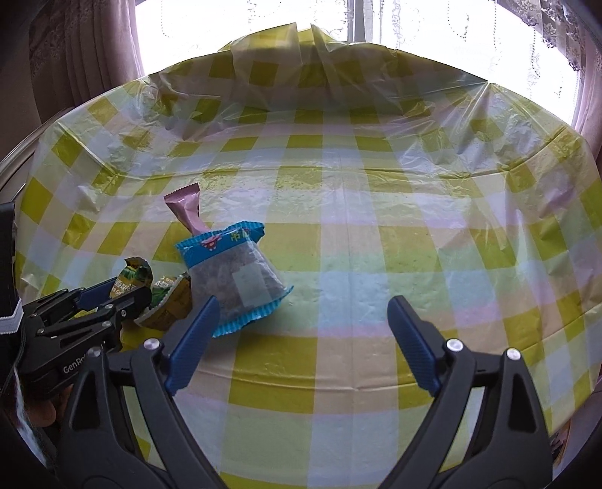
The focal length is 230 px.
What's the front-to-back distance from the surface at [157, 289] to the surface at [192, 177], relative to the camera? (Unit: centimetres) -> 14.2
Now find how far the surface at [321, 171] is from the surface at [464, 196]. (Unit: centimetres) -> 19.3
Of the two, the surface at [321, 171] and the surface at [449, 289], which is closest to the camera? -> surface at [449, 289]
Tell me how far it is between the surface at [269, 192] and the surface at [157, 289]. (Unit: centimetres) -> 16.2
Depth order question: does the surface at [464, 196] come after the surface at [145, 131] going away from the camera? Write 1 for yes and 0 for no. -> 0
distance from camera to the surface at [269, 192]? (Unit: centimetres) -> 26.3
